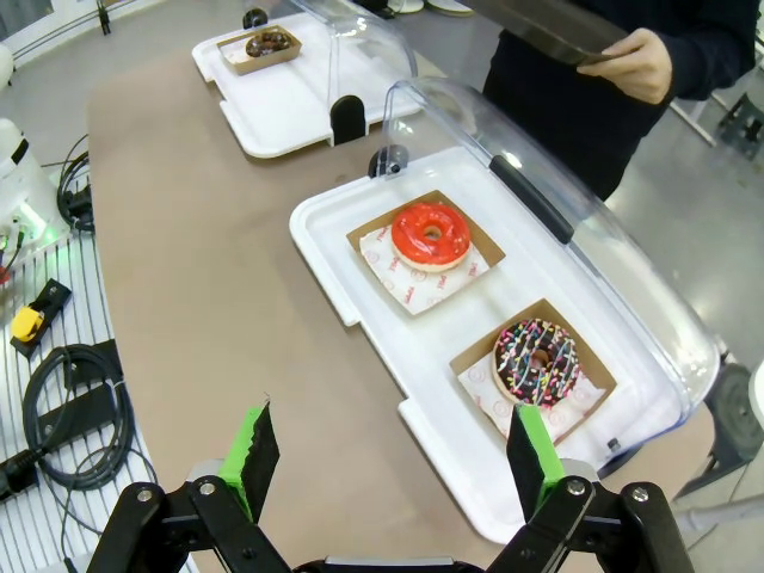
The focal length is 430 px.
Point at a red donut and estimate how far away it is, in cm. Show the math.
Pixel: (431, 233)
Opposite edges: (392, 237), (469, 237)
Apparent size = 469 - 392 = 77 px
Physical size ≈ 9.1 cm
Depth = focal length × physical size / apparent size = 430 × 9.1 / 77 = 50.8 cm
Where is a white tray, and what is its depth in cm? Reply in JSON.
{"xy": [462, 444], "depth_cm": 40.2}
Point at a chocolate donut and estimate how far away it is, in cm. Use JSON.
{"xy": [537, 369], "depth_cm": 41.2}
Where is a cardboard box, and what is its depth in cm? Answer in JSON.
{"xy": [236, 59], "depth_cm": 74.4}
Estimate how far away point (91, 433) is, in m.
0.513
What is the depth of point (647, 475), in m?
0.394
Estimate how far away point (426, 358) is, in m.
0.450
